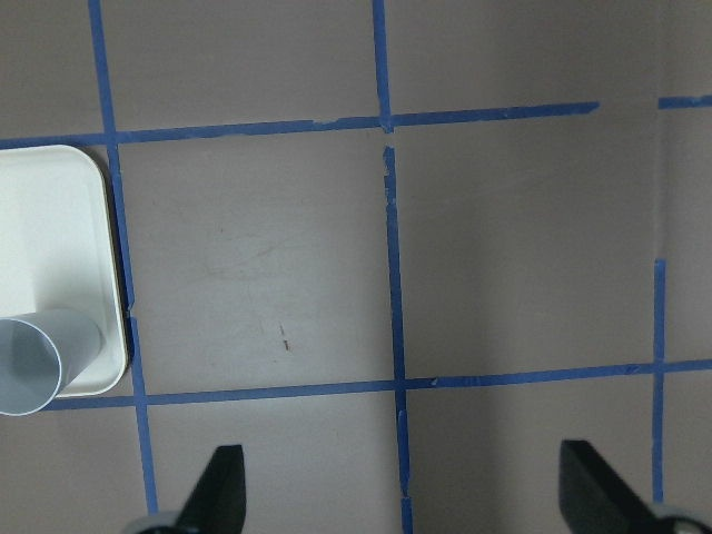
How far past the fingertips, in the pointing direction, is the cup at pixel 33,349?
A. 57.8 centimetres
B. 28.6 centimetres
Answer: B
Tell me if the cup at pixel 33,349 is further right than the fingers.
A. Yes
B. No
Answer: B
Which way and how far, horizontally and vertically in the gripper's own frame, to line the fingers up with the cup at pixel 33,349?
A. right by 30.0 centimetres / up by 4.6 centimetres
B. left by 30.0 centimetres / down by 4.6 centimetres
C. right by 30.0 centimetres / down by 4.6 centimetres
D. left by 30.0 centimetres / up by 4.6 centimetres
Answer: B
